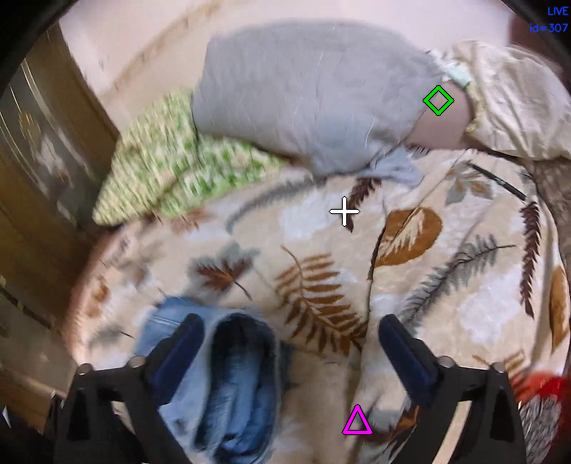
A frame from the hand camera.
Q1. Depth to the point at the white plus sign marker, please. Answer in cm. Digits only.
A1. 35.1

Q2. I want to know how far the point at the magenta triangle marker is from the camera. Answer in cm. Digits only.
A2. 16.4

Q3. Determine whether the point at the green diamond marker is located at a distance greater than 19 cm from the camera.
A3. yes

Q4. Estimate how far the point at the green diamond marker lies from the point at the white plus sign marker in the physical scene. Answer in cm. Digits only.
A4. 35.7

